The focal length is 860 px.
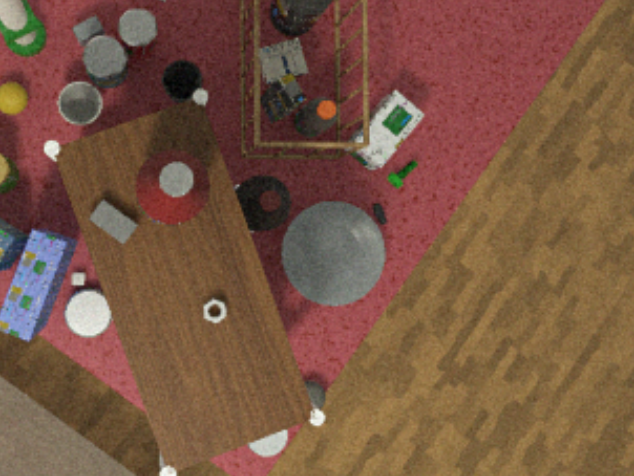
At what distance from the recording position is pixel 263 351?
3.494 feet

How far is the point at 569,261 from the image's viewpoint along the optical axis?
8.521 feet

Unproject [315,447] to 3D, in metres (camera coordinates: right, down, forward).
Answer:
(-0.006, 0.588, 2.452)

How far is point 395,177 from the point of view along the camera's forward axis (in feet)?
5.188

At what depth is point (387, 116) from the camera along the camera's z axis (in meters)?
1.522

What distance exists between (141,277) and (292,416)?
0.830ft

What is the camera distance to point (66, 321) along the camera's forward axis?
1463 mm

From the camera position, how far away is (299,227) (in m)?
1.560

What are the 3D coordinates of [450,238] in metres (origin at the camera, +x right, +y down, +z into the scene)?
(0.378, -0.002, 2.527)

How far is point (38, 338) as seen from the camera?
2299 mm

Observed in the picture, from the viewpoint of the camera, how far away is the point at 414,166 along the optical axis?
159.7 cm

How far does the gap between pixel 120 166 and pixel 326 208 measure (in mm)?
597

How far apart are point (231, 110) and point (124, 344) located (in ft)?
2.102
